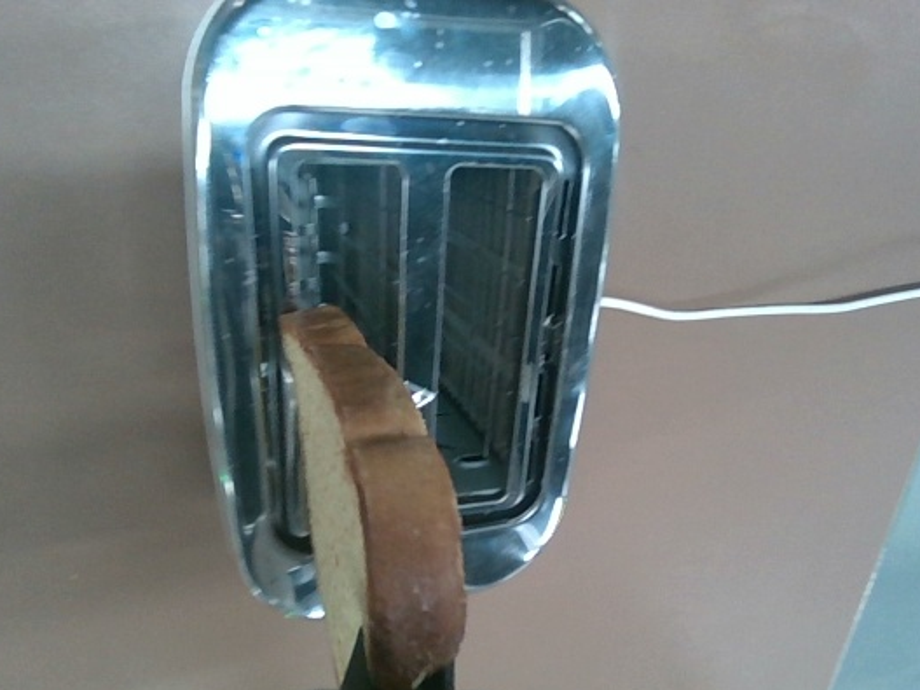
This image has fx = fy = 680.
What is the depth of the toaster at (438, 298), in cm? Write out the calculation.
Physical size ≈ 15.5 cm
Endpoints: (194, 313), (603, 288)
Apparent size = √((603 − 194)² + (313 − 288)²) = 410 px
Distance = focal length × physical size / apparent size = 680 × 15.5 / 410 = 25.7 cm
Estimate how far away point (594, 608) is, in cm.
62.5
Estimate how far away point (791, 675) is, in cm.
78.7
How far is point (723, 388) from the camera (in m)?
0.56
